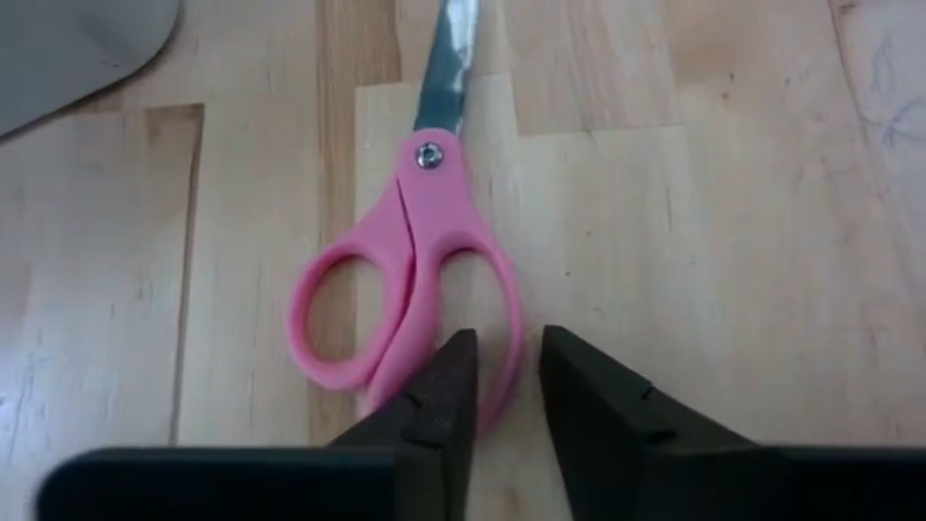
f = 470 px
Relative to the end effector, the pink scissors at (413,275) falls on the left.
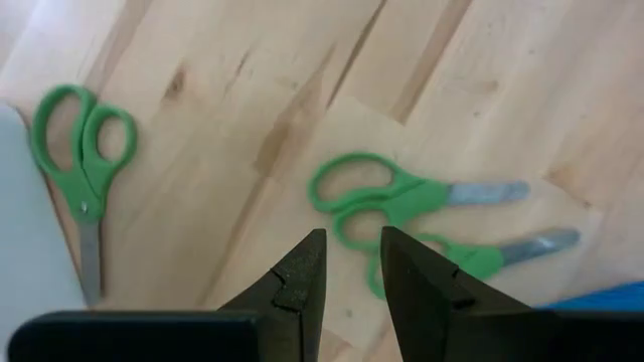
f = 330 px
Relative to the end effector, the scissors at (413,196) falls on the right.
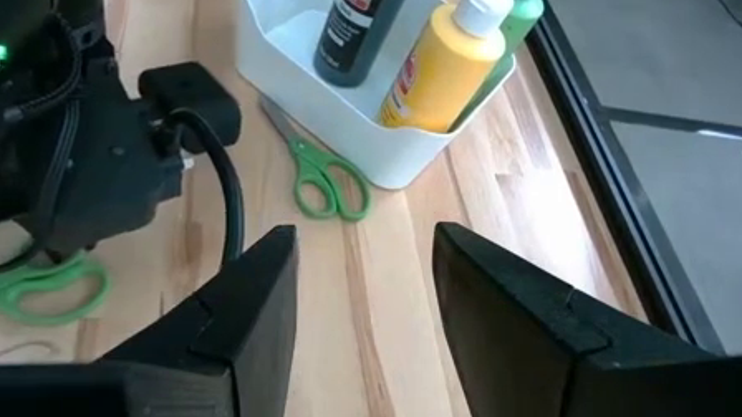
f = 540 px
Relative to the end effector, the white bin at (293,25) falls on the left.
